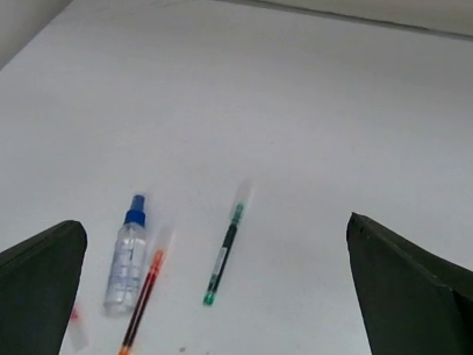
Question: Picture a shutter sliding down over the image from the top. Which gets covered first: the bottle at (127,269) or the pen at (245,189)?
A: the bottle B: the pen
Answer: B

Question: Splitting the photo into two halves along a vertical line through the gripper, is the blue spray cap at (134,217) found in the left or right part?
A: right B: left
Answer: B

Question: With pixel columns counted from the left edge, is the centre column minus the bottle at (127,269)'s column positive or negative?
A: negative B: positive
Answer: B

Question: After rotating the image 180 degrees, would the pen at (245,189) be shown lower than the bottle at (127,269)?
A: yes B: no
Answer: A

Question: Tapping the pen at (245,189) on its right side as the camera sees it: will that move the pen at (245,189) away from the blue spray cap at (134,217)?
A: yes B: no
Answer: B

Question: Taking horizontal pixel position as a number rising toward the right, does the bottle at (127,269) score higher than the pen at (245,189)?
A: no B: yes
Answer: A

